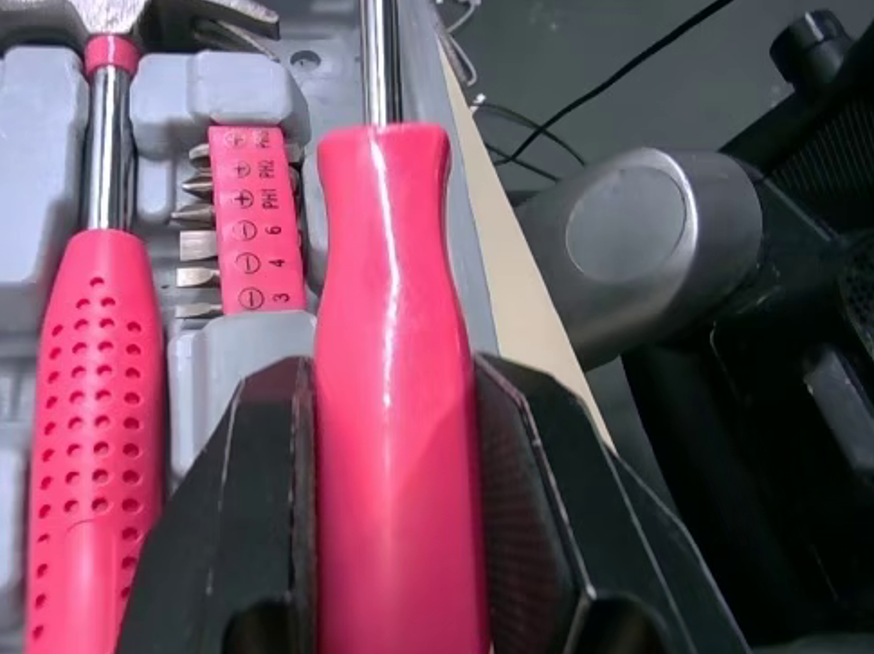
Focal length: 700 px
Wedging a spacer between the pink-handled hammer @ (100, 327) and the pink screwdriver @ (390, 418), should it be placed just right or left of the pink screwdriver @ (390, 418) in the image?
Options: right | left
left
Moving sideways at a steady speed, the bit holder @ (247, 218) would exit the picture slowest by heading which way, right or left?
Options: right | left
right
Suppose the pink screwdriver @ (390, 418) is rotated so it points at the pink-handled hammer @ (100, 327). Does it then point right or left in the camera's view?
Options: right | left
left
